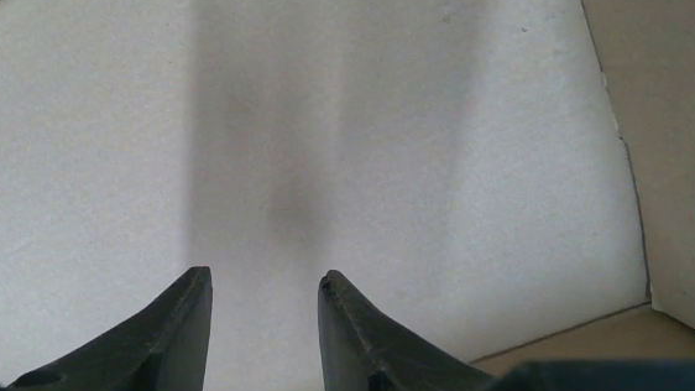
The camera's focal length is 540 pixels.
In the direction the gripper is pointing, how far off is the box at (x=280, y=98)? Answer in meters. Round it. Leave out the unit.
0.06

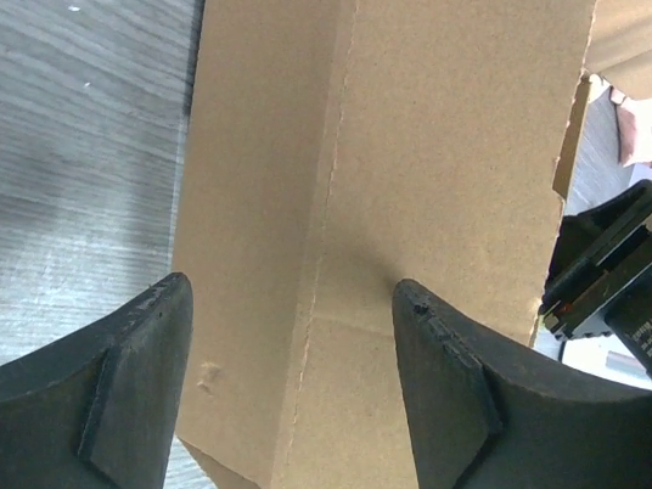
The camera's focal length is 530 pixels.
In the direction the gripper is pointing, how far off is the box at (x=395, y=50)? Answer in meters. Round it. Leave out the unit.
0.05

